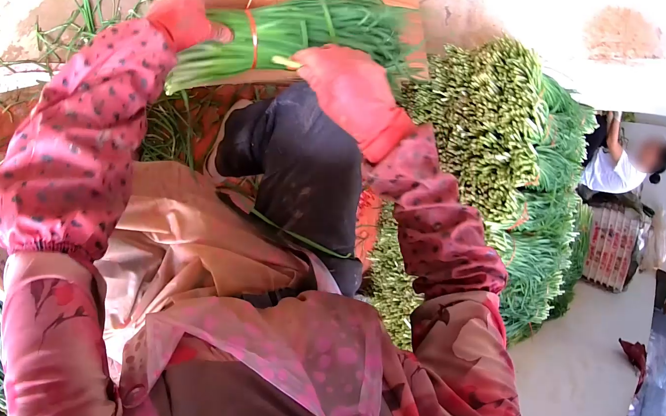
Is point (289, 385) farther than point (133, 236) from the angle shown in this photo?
No

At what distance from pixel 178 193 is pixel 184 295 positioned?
19.6 cm

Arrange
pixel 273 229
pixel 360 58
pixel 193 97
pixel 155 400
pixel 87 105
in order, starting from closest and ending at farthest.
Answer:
pixel 155 400
pixel 87 105
pixel 360 58
pixel 273 229
pixel 193 97

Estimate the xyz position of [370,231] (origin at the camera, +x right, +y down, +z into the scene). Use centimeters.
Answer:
(12.2, 7.7, 98.7)

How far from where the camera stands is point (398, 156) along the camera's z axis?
0.288 m

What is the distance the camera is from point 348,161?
1.334 feet

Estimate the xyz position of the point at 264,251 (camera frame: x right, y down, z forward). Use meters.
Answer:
(-0.088, 0.057, 0.385)

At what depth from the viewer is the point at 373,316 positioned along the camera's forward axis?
0.300 metres

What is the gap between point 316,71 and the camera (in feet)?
0.973

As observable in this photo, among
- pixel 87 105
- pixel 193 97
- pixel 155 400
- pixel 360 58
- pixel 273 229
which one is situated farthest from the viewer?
pixel 193 97

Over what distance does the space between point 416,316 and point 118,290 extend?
37.4cm

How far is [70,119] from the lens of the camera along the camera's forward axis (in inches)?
6.83

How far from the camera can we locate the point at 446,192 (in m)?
0.315

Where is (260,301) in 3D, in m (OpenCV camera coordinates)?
(-0.083, 0.113, 0.343)

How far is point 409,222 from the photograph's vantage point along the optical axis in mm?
336

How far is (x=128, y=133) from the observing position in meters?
0.222

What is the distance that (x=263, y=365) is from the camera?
0.174m

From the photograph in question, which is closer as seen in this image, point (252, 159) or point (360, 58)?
point (360, 58)

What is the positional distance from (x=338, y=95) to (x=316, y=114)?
9.9 centimetres

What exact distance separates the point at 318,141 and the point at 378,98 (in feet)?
0.398

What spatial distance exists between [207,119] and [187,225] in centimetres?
42.5

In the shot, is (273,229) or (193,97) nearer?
(273,229)

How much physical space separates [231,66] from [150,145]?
0.381 metres
